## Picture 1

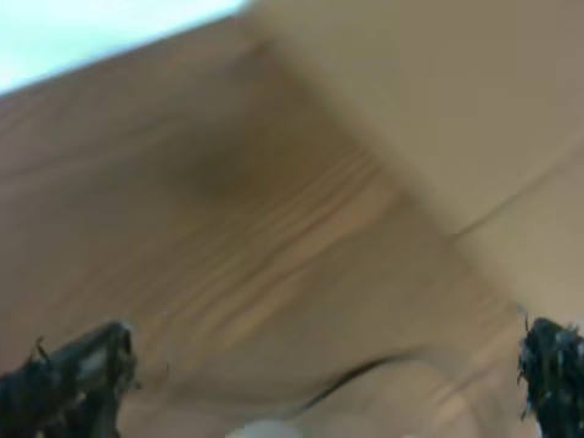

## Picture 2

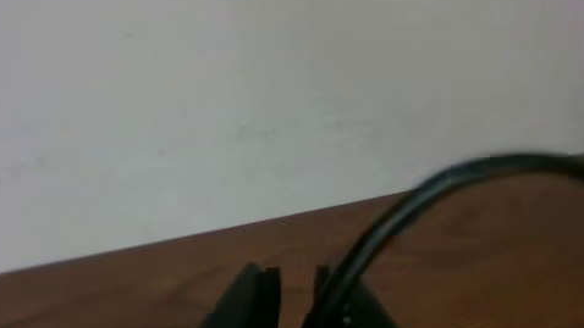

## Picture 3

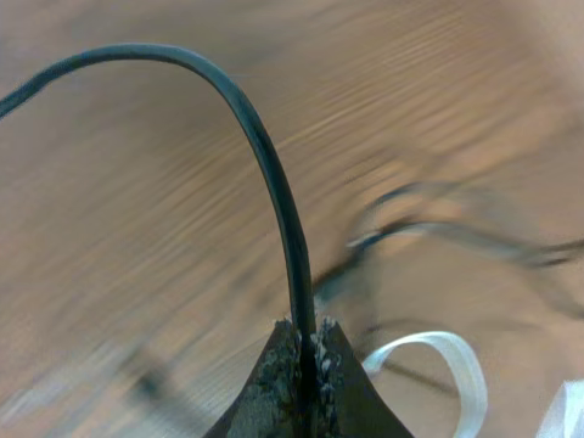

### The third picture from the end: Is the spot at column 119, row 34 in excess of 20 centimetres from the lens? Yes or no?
Yes

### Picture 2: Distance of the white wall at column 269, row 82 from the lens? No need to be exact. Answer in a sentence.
The white wall at column 269, row 82 has a depth from the camera of 48 centimetres.

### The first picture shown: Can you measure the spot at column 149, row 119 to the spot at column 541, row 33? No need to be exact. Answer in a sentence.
As the crow flies, the spot at column 149, row 119 to the spot at column 541, row 33 is 38 centimetres.

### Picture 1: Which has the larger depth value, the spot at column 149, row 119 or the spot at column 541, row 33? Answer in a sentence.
Comparing the spot at column 541, row 33 and the spot at column 149, row 119, the more distant object is the spot at column 149, row 119.

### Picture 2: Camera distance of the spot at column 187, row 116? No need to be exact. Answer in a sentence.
The spot at column 187, row 116 appears at a camera distance of 47 centimetres.

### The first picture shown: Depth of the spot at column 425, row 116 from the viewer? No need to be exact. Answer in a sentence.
The spot at column 425, row 116 sits 41 centimetres from the camera.

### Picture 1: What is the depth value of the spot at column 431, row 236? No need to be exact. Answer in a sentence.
Looking through the camera, the spot at column 431, row 236 is about 42 centimetres away.

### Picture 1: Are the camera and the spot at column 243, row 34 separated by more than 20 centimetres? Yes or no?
Yes

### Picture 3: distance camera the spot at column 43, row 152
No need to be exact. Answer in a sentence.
In camera coordinates, the spot at column 43, row 152 has a depth of 28 centimetres.

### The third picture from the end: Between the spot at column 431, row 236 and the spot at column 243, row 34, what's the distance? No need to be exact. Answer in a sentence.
The segment joining the spot at column 431, row 236 and the spot at column 243, row 34 has a length of 35 centimetres.

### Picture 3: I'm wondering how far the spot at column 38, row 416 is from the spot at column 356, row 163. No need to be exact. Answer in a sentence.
Measured in 3D, the distance from the spot at column 356, row 163 to the spot at column 38, row 416 is 28 centimetres.

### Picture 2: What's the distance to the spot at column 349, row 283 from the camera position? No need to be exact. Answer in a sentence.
The estimated depth of the spot at column 349, row 283 from the camera is 8 centimetres.

